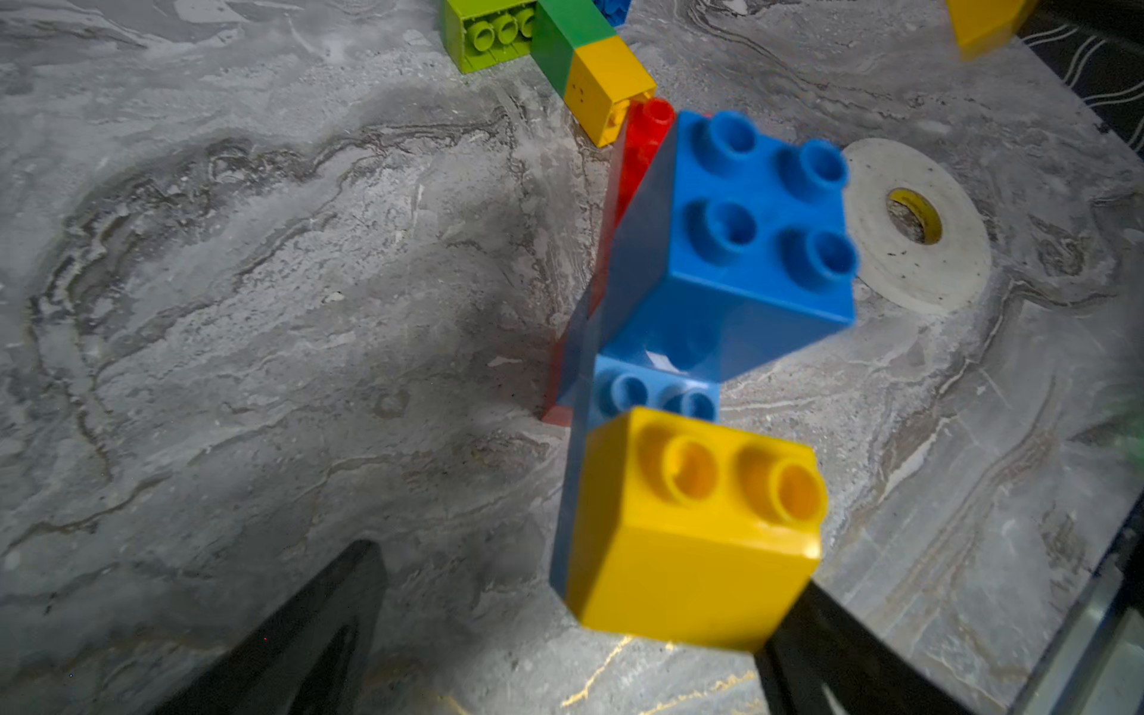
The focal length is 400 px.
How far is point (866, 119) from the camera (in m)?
0.303
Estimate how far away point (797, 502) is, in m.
0.061
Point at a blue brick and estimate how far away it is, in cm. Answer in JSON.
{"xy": [733, 271], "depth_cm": 6.1}
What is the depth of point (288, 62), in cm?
21.8
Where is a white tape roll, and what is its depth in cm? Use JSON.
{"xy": [931, 276], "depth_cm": 24.7}
